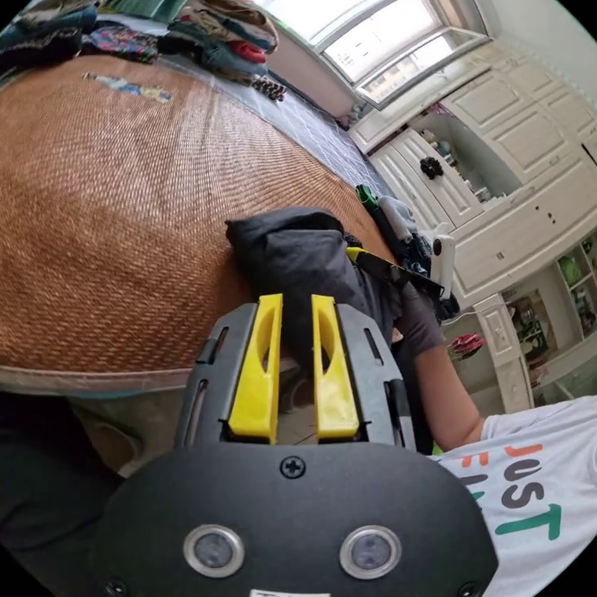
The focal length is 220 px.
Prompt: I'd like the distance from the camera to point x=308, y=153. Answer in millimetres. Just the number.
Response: 861

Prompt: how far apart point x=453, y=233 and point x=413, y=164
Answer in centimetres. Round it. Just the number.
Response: 86

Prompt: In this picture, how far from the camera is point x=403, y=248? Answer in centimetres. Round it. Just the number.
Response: 106

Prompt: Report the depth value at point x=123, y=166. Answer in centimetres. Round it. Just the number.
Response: 19

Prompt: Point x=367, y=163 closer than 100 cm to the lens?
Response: no

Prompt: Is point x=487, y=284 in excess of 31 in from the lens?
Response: yes

